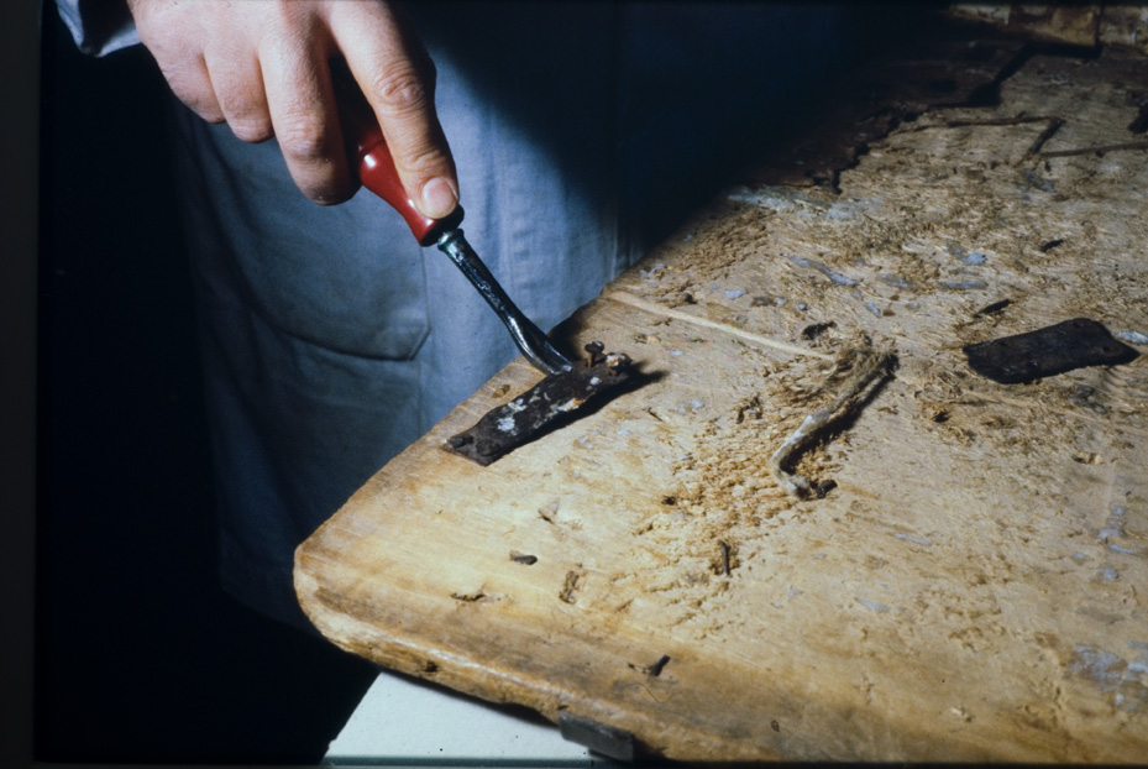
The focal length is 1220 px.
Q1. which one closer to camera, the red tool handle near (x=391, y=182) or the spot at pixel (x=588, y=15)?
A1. red tool handle near (x=391, y=182)

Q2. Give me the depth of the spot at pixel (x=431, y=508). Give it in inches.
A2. 14.3

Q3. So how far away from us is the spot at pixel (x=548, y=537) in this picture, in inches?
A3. 13.9

